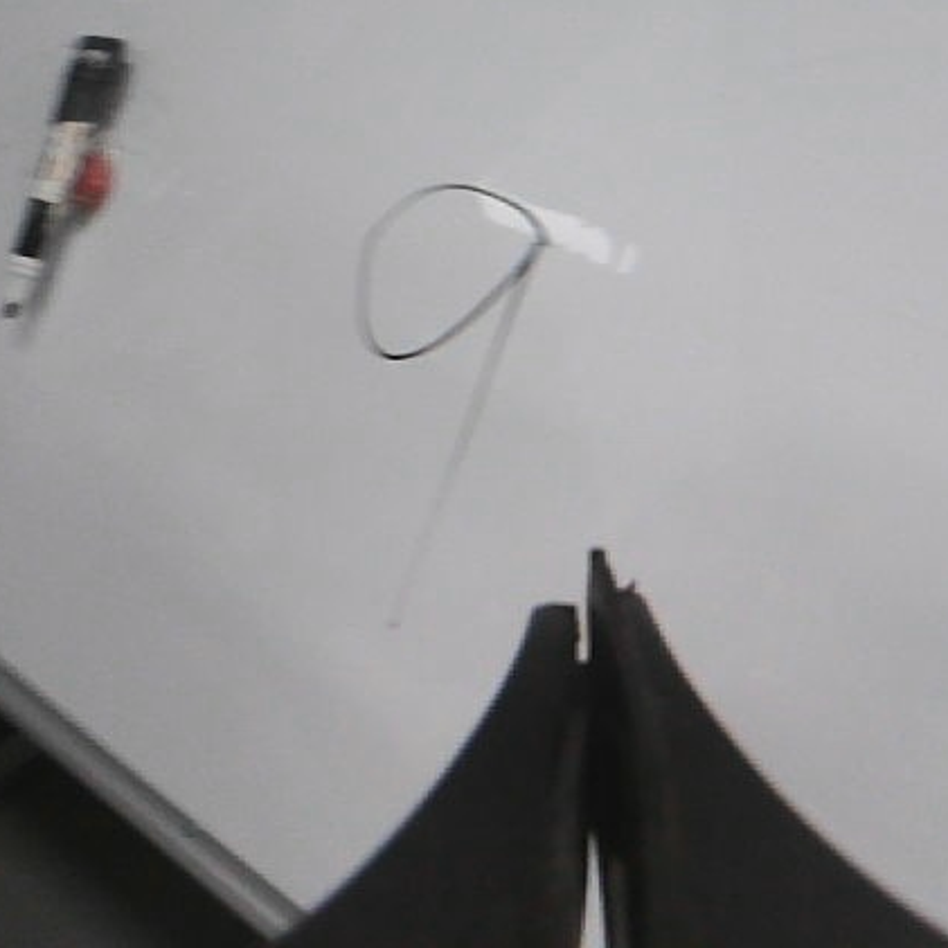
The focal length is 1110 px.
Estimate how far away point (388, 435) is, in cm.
45.7
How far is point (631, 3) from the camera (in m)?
0.428
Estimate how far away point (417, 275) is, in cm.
45.9
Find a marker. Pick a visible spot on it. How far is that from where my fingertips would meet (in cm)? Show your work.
Where the fingertips would meet: pixel (602, 685), depth ≈ 11.7 cm
Marker: pixel (93, 86), depth ≈ 53.4 cm
Forward = object depth − fingertip depth = 53.4 − 11.7 = 41.7 cm
Right of the fingertips ≈ -23.3 cm
Down from the fingertips ≈ -17.3 cm
Distance = √(forward² + right² + down²) = √(41.7² + (-23.3)² + (-17.3)²) = 50.8 cm
